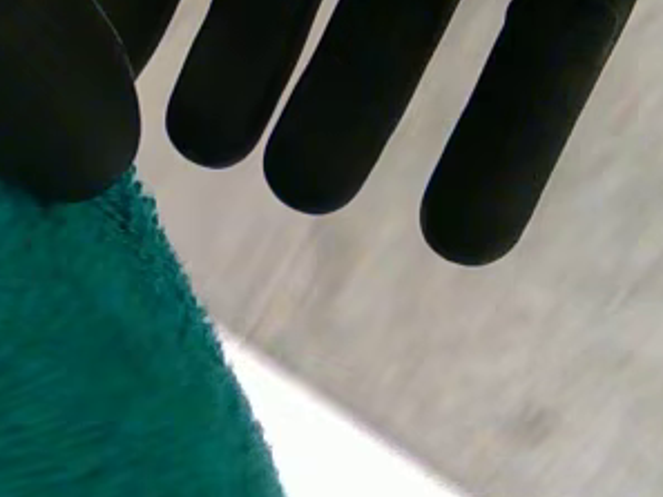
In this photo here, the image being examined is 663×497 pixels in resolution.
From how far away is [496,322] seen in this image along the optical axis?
61.8cm

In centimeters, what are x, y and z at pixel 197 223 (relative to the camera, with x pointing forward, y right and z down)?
(69.7, -10.7, -2.0)

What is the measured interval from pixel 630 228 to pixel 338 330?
0.210 meters

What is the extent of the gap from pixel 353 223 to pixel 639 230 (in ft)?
0.617

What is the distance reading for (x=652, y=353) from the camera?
0.585m

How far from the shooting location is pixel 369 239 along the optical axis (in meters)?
0.647

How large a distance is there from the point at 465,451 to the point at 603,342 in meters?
0.120

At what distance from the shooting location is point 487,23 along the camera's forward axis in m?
0.609

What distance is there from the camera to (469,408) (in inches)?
24.75

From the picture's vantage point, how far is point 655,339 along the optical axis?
0.584 m

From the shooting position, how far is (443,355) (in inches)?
24.91

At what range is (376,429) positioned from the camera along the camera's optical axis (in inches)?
25.72

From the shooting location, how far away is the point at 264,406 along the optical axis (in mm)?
605

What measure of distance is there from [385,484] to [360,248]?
0.168 m

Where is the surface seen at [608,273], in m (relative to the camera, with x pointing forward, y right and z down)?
(0.592, 0.174, 0.015)

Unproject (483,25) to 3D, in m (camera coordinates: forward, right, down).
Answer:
(0.609, 0.100, -0.150)
